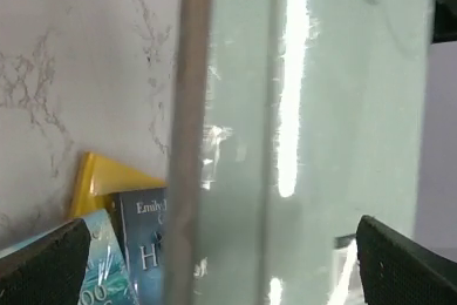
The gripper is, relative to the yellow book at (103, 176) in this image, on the right.
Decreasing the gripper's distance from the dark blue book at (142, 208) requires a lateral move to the left.
